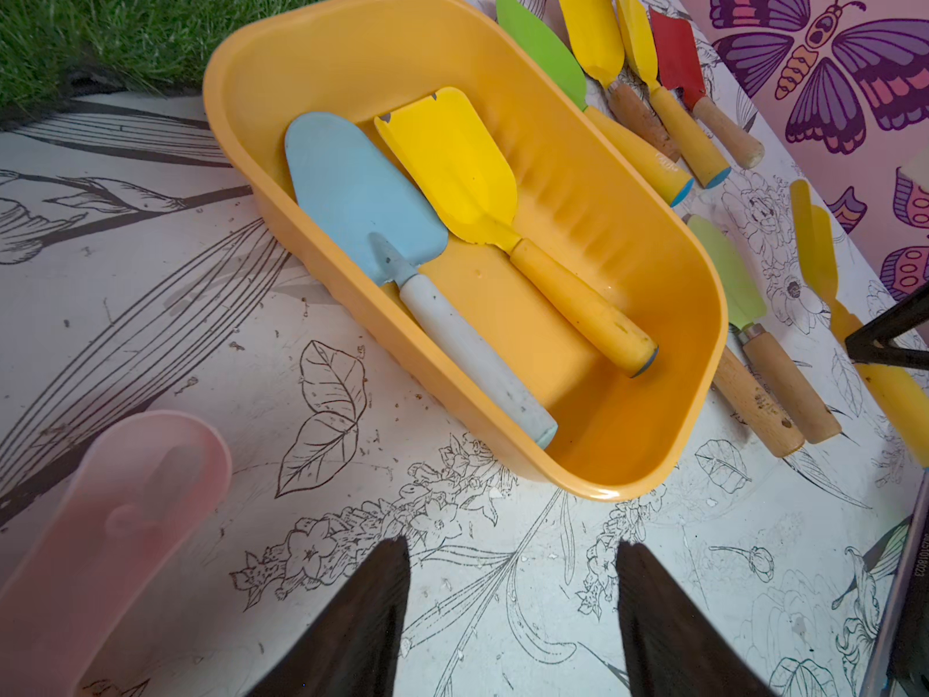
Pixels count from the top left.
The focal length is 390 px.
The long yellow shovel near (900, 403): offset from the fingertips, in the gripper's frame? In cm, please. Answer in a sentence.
Measured from the fingertips in the gripper's own frame, the long yellow shovel near (900, 403) lies 24.4 centimetres right, 5.6 centimetres down and 14.1 centimetres forward.
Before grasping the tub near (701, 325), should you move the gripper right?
yes
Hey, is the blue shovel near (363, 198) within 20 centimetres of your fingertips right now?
yes
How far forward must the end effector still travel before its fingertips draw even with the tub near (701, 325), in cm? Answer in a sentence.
The forward distance from the fingertips along the tool axis to the tub near (701, 325) is 13.6 centimetres.
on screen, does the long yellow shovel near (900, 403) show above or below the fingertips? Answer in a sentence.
In the picture, the long yellow shovel near (900, 403) is above the fingertips.
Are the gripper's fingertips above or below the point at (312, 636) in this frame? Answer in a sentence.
The gripper's fingertips appear above the point at (312, 636) in the frame.
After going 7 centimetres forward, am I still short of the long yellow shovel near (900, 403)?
yes
